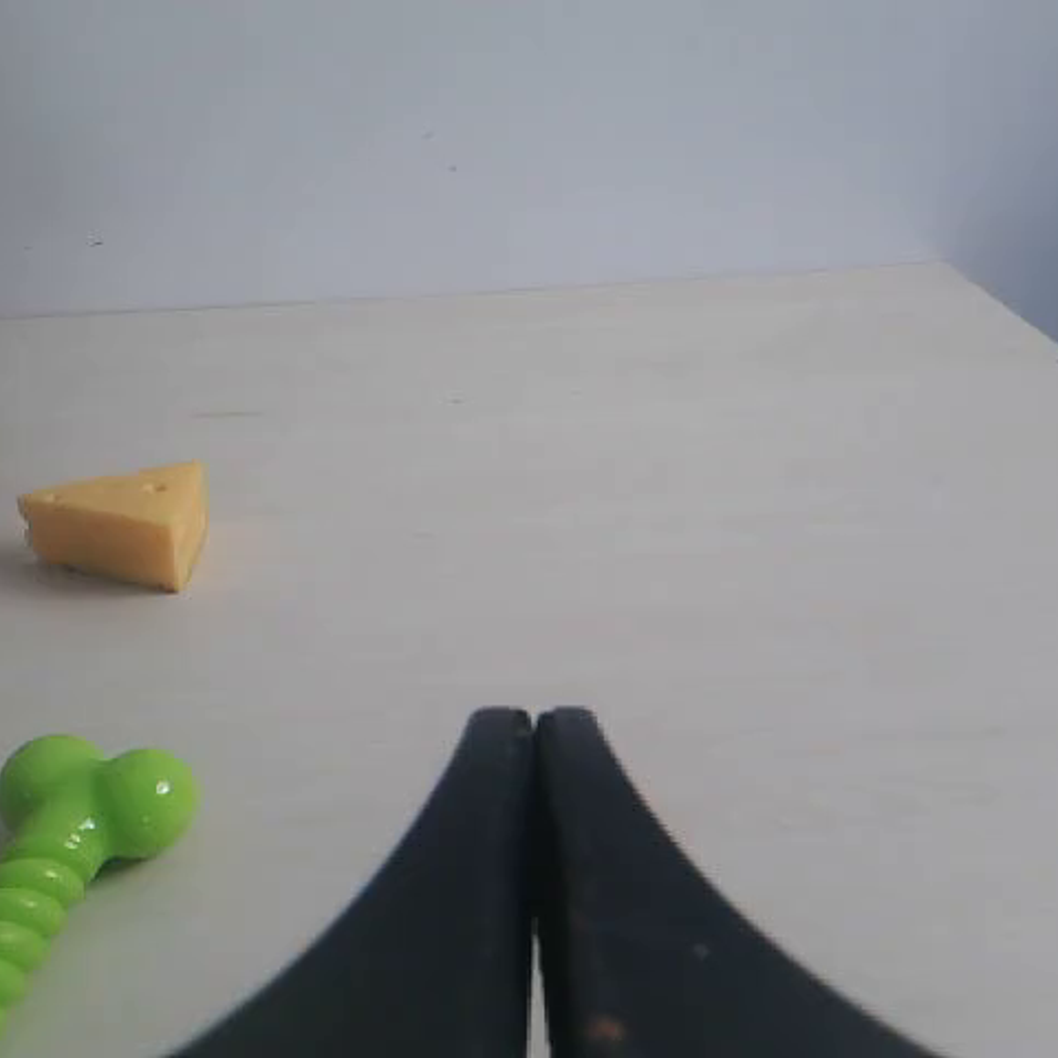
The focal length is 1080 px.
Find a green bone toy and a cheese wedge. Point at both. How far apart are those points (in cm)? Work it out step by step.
Green bone toy: at (31, 871), depth: about 28.8 cm
Cheese wedge: at (122, 523), depth: about 41.7 cm
Gap in the image plane: about 9.0 cm
Depth gap = 41.7 - 28.8 = 12.9 cm
Straight-line distance = sqrt(gap in the image plane^2 + depth gap^2) = sqrt(9.0^2 + 12.9^2) = 15.7 cm
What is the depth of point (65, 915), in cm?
29.1
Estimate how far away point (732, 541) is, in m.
0.457
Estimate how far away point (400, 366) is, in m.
0.593
